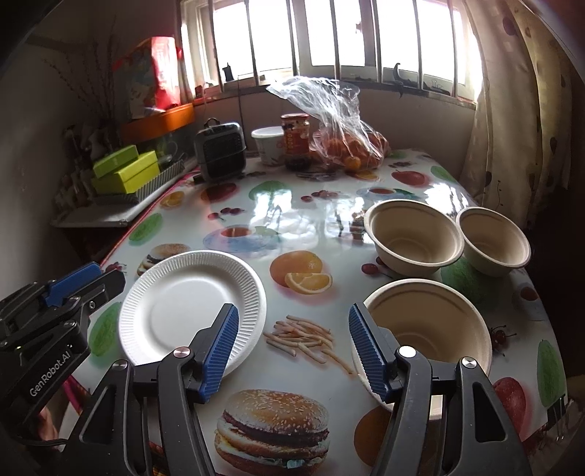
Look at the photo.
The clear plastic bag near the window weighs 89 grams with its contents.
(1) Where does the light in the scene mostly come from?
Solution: It comes mostly from the bright window at the back of the room.
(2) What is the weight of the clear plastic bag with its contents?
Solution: The bag weighs 89 grams with its contents.
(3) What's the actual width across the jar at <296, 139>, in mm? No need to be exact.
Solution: 55 mm
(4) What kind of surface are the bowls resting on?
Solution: They are on a table with a shiny covering printed with pictures of food.
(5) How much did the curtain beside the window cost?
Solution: The photo doesn't show what the curtain cost, so I can't tell.
